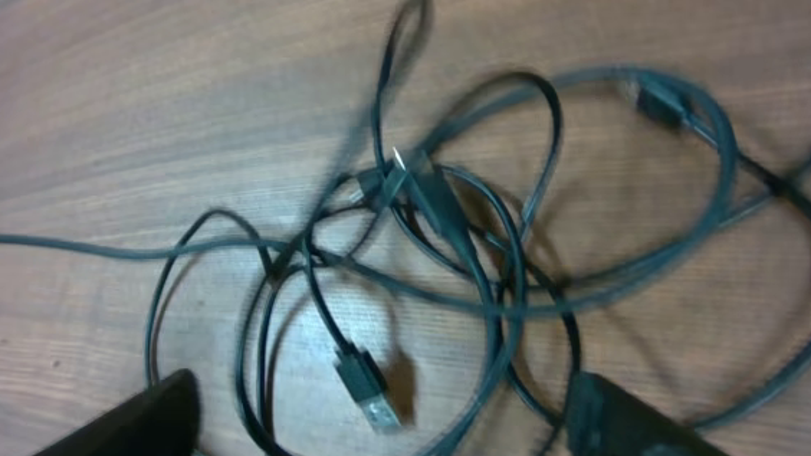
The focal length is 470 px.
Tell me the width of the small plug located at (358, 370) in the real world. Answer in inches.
The breadth of the small plug located at (358, 370) is about 0.5 in.
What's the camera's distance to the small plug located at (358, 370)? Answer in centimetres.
In this image, the depth of the small plug located at (358, 370) is roughly 17.0 cm.
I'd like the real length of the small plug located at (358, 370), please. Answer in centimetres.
The overall length of the small plug located at (358, 370) works out to 3.2 cm.
